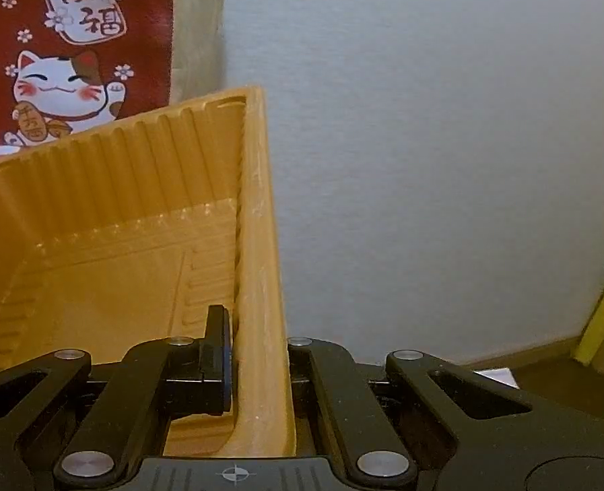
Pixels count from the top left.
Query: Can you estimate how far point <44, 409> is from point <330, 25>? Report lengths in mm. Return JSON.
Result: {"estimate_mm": 710}
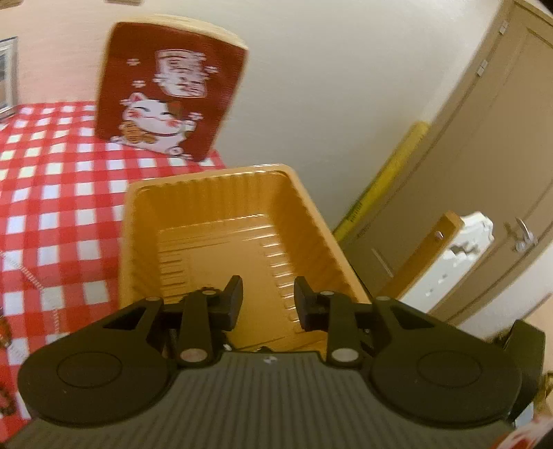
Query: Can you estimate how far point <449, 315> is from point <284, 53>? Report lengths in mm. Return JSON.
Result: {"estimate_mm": 1507}
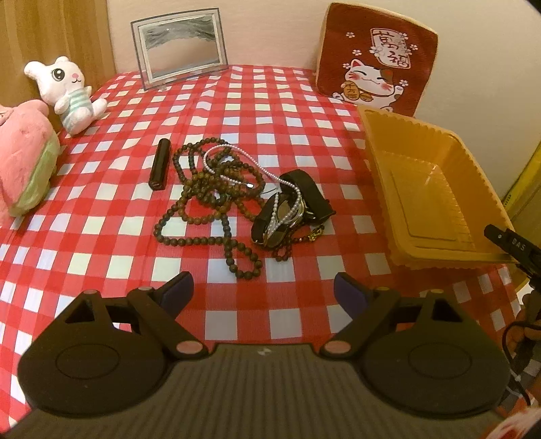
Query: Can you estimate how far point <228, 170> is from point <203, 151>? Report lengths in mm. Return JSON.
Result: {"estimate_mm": 60}
